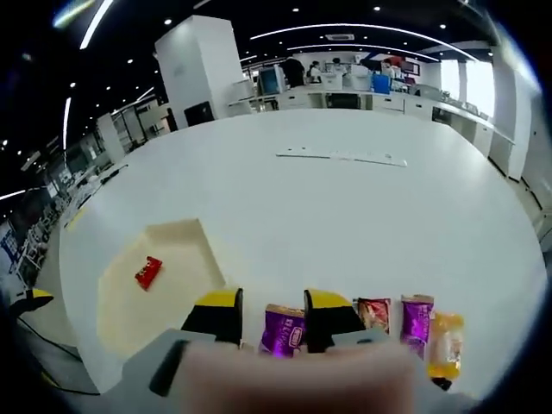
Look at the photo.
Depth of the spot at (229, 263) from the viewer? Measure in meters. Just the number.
0.201
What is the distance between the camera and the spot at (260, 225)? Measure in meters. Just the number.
0.241
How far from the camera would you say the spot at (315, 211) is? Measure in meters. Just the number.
0.243
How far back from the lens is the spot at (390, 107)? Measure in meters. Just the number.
1.506
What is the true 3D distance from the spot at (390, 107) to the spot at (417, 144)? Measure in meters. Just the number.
1.758
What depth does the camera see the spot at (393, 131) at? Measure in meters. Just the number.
0.450
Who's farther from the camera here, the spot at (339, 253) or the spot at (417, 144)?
spot at (417, 144)
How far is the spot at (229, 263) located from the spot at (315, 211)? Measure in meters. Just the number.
0.130
